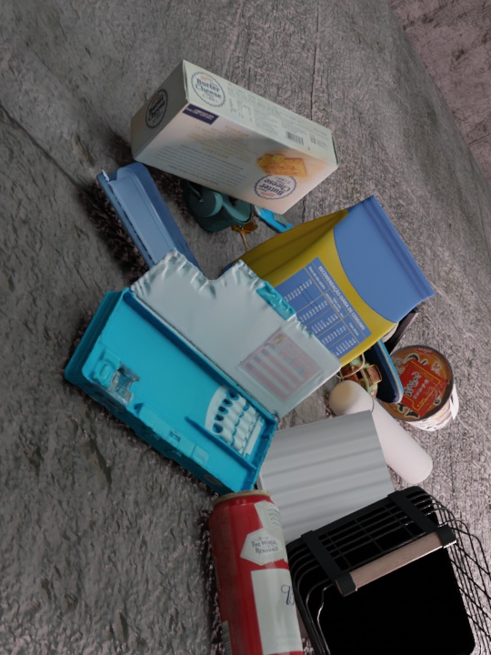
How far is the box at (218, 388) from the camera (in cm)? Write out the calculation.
Opposite edges: (106, 292), (281, 416)
Physical span parallel to the image plane ≈ 19.7 cm
Apparent span = √((281 - 106)² + (416 - 292)²) = 214 px
Focal length ≈ 830 px
Distance = focal length × physical span / apparent span = 830 × 19.7 / 214 = 76.4 cm
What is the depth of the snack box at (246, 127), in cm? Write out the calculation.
Opposite edges: (145, 102), (319, 184)
Physical span parallel to the image plane ≈ 21.0 cm
Apparent span = √((319 - 145)² + (184 - 102)²) = 192 px
Distance = focal length × physical span / apparent span = 830 × 21.0 / 192 = 90.8 cm
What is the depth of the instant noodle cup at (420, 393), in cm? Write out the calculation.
Opposite edges: (421, 345), (422, 430)
Physical span parallel to the image plane ≈ 13.5 cm
Apparent span = √((422 - 421)² + (430 - 345)²) = 85 px
Distance = focal length × physical span / apparent span = 830 × 13.5 / 85 = 131.8 cm
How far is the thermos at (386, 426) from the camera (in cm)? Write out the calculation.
Opposite edges: (334, 386), (427, 477)
Physical span parallel to the image plane ≈ 18.3 cm
Apparent span = √((427 - 334)² + (477 - 386)²) = 130 px
Distance = focal length × physical span / apparent span = 830 × 18.3 / 130 = 116.8 cm
